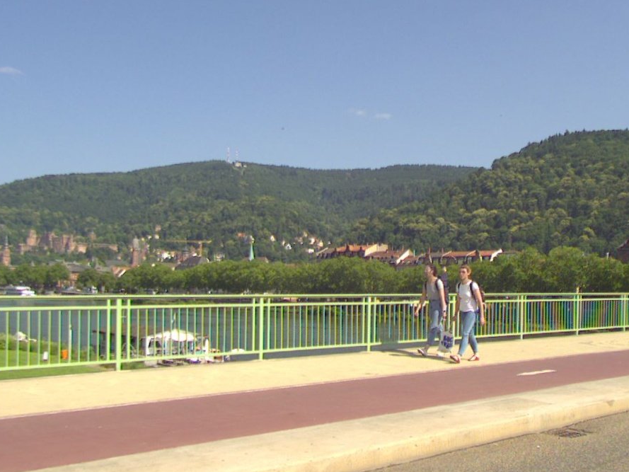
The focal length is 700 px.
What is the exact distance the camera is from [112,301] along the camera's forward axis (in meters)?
9.91

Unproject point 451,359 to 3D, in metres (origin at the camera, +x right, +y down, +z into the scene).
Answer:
(2.31, 2.01, 11.72)

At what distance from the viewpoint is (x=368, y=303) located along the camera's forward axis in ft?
42.7

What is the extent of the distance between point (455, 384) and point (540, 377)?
154 centimetres

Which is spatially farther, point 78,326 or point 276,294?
point 276,294

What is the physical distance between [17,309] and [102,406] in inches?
101

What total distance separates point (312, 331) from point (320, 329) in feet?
0.75

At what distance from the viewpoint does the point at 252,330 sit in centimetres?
1130

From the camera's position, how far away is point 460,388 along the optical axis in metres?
8.65

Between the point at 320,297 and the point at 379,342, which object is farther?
the point at 379,342

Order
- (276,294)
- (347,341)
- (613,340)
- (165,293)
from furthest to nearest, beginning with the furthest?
(613,340), (347,341), (276,294), (165,293)

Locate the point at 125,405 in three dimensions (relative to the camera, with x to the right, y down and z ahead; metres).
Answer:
(-1.96, 1.69, 7.24)

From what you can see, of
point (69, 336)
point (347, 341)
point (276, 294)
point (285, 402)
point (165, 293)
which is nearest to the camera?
point (285, 402)

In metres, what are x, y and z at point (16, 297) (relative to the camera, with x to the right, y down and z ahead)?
(-3.84, 0.77, 9.13)

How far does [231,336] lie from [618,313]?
40.6 ft

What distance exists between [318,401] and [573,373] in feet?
14.7

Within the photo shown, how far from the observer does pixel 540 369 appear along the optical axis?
10.6m

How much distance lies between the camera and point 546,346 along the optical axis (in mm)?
14170

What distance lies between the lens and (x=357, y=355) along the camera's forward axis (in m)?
12.1

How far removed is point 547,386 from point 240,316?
4846mm

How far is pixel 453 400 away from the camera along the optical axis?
789cm

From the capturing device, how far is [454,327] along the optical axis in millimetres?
12014

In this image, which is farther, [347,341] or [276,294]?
[347,341]
